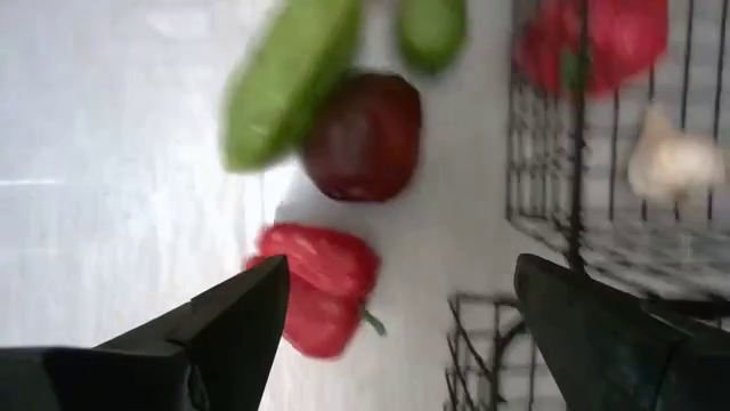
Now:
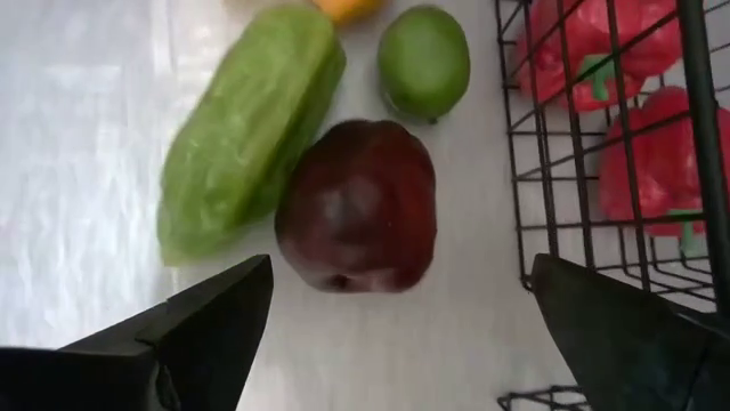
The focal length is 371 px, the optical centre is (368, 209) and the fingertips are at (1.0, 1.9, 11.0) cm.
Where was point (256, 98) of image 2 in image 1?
[291, 52]
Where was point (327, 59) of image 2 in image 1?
[348, 20]
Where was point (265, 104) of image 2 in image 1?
[297, 56]
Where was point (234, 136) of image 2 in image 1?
[272, 80]
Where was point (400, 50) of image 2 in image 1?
[410, 13]
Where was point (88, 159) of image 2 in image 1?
[180, 93]
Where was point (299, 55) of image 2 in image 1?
[326, 18]
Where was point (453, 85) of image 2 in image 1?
[449, 43]
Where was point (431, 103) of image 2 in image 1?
[431, 57]
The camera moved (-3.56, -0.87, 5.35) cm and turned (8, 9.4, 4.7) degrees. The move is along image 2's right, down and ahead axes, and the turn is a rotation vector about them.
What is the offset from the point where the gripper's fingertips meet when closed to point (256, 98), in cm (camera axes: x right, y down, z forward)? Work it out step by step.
Same point in image 1: (291, 52)
Lens distortion: small
Corrected for the turn = (291, 52) rotated by (-8, -9.4, -4.7) degrees = (219, 113)
Parallax in x = 219 - 256 = -37 px
Pixels from centre = 219 - 368 = -149 px
Depth = (focal length * move right - pixels from centre * move ahead) / parallax = (371 * (-3.56) - (-149) * 5.35) / (-37) = (-1320.76 - (-797.15)) / (-37) = -523.61 / (-37) = 14.2 cm
Right of the camera = (x - centre x) * depth / focal length = (256 - 368) * 14.2 / 371 = -4.3 cm
Down from the camera = (y - centre y) * depth / focal length = (98 - 209) * 14.2 / 371 = -4.2 cm
From the fingertips = (right, down, depth) - fingertips = (-4.3, -4.2, 14.2) - (1.0, 1.9, 11.0) = (-5.3, -6.1, 3.2) cm
Is that point where the fingertips would close? no
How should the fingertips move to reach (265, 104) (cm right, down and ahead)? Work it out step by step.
Same point in image 1: (297, 56)
Lens distortion: small
Corrected for the turn = (297, 56) rotated by (-8, -9.4, -4.7) degrees = (226, 117)
Parallax in x = 226 - 265 = -39 px
Pixels from centre = 226 - 368 = -142 px
Depth = (focal length * move right - pixels from centre * move ahead) / parallax = (371 * (-3.56) - (-142) * 5.35) / (-39) = (-1320.76 - (-759.7)) / (-39) = -561.06 / (-39) = 14.4 cm
Right of the camera = (x - centre x) * depth / focal length = (265 - 368) * 14.4 / 371 = -4.0 cm
Down from the camera = (y - centre y) * depth / focal length = (104 - 209) * 14.4 / 371 = -4.1 cm
From the fingertips = (right, down, depth) - fingertips = (-4.0, -4.1, 14.4) - (1.0, 1.9, 11.0) = (-5.0, -6.0, 3.4) cm
Is that point where the fingertips would close? no
